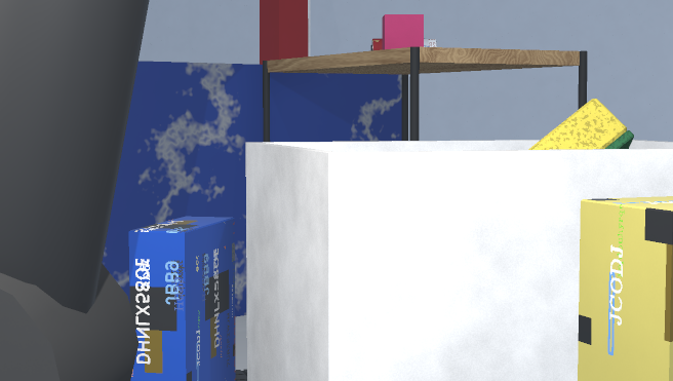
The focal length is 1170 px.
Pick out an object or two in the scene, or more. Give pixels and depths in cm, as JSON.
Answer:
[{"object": "cube", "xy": [402, 31], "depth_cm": 118.5}]

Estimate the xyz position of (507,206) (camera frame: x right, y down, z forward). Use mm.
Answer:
(98, 9, 673)

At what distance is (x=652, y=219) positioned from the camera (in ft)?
1.65

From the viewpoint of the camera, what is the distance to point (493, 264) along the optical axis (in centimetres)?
67.3

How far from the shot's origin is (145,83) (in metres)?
1.29

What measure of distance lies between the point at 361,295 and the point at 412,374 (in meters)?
0.06

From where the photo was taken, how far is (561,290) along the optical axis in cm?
68.8

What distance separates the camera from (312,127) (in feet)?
4.72

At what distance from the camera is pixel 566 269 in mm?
688

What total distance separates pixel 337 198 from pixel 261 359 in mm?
200

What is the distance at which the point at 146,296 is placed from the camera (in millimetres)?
703

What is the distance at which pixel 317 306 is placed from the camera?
66.6 centimetres

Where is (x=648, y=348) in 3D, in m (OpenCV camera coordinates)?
(0.136, 0.069, 0.506)
